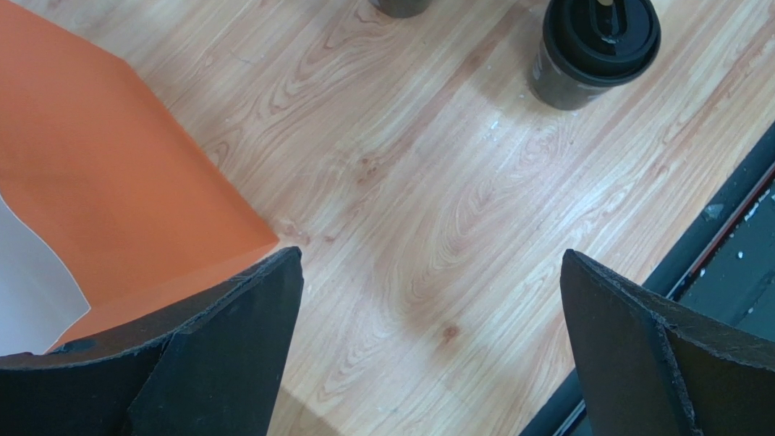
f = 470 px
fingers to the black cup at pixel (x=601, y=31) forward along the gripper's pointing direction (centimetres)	23.2
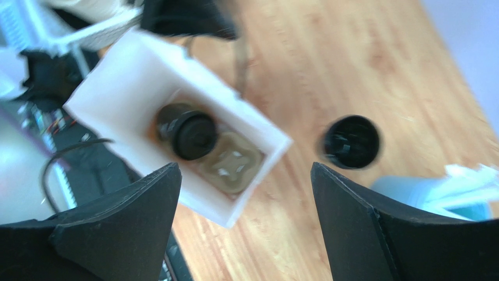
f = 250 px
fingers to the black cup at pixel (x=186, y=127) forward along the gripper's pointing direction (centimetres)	19.2
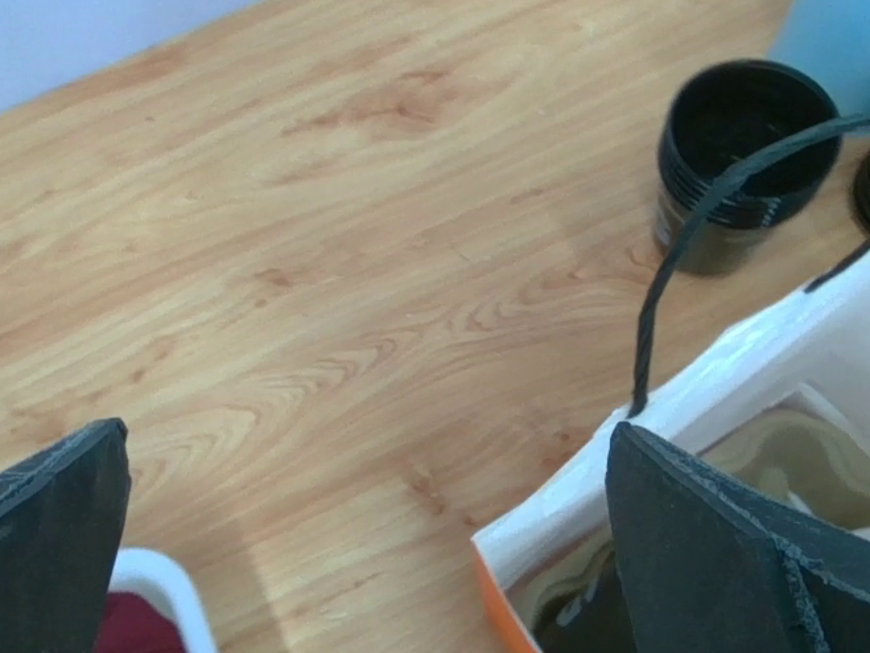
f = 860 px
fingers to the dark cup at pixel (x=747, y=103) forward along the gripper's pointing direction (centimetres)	33.9
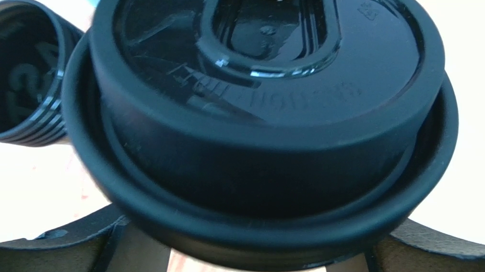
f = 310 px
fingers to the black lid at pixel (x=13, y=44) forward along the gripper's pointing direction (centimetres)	10.7
